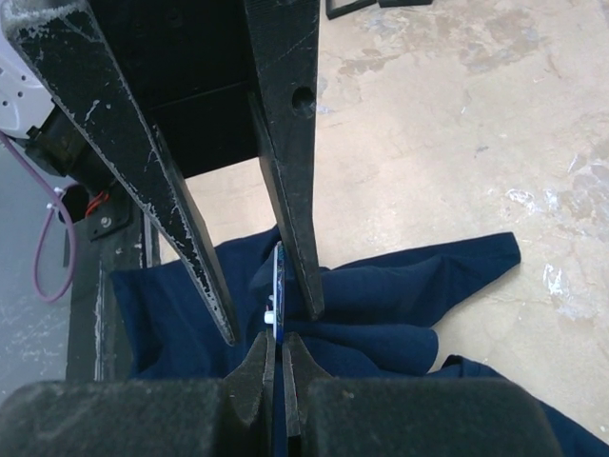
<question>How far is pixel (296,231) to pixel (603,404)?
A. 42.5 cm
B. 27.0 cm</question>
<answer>B.</answer>
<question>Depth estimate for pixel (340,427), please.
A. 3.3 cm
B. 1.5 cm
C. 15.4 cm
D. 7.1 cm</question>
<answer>A.</answer>
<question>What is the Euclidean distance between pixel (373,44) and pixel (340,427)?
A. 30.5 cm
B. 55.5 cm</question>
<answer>B.</answer>
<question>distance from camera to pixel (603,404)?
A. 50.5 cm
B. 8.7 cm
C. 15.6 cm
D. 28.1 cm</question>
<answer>D.</answer>
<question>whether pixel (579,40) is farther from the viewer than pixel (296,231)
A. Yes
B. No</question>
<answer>A.</answer>
